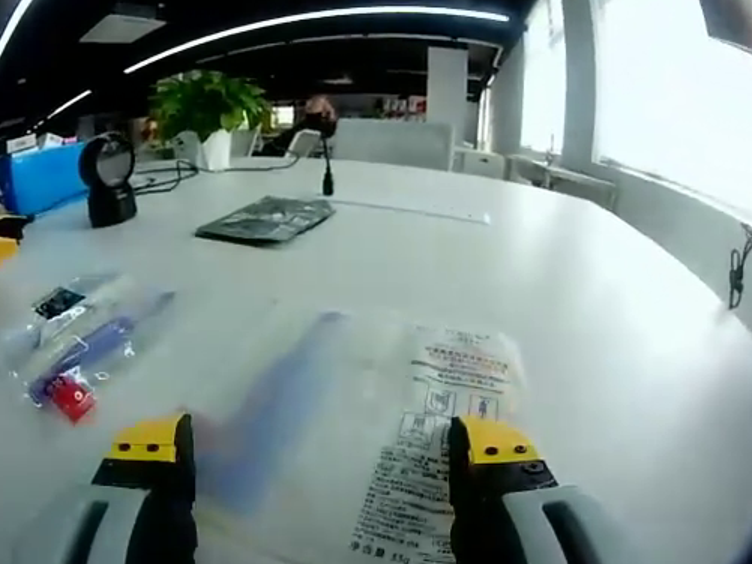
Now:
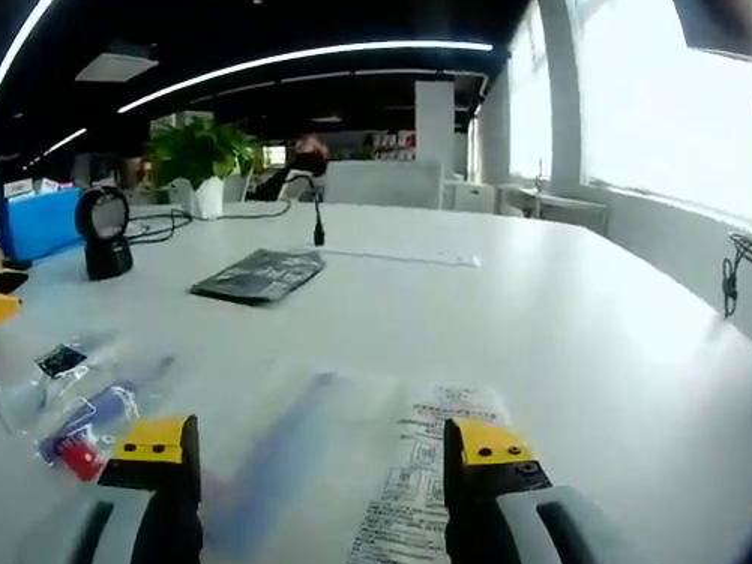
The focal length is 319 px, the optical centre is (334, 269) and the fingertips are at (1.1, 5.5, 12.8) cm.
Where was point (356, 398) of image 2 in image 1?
[364, 337]
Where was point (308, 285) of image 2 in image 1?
[316, 230]
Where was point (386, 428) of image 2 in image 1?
[397, 369]
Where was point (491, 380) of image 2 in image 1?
[501, 328]
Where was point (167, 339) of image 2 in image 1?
[169, 279]
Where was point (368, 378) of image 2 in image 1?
[376, 319]
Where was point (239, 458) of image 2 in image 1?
[238, 399]
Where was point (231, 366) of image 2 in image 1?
[235, 304]
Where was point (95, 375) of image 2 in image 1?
[91, 314]
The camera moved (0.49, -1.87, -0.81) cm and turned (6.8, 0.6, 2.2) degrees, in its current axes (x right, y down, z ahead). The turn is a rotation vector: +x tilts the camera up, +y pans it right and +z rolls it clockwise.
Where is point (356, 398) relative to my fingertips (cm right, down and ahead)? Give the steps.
Match in image 1: (364, 337)
Lens distortion: too large to triangulate
Depth by eye: about 18.4 cm
Right of the camera: about 1.3 cm
Down from the camera: about 7.9 cm
Offset = (right, down, depth) - fingertips = (1.3, 7.9, 18.4) - (1.1, 5.5, 12.8) = (0.2, 2.4, 5.6) cm
Between the fingers? no
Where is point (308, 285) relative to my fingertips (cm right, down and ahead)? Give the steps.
Match in image 1: (316, 230)
Lens distortion: small
Corrected for the turn = (316, 230) rotated by (-6.8, -0.6, -2.2) degrees = (312, 269)
Disparity in y = 269 - 285 = -16 px
Pixels from centre = 269 - 269 = 0 px
Depth = (focal length * move down - pixels from centre * move ahead) / disparity = (319 * (-1.87) - 0 * (-0.81)) / (-16) = (-596.53 - 0) / (-16) = -596.53 / (-16) = 37.3 cm
Right of the camera = (x - centre x) * depth / focal length = (308 - 334) * 37.3 / 319 = -3.0 cm
Down from the camera = (y - centre y) * depth / focal length = (285 - 269) * 37.3 / 319 = 1.9 cm
Offset = (right, down, depth) - fingertips = (-3.0, 1.9, 37.3) - (1.1, 5.5, 12.8) = (-4.1, -3.6, 24.5) cm
Between the fingers? no
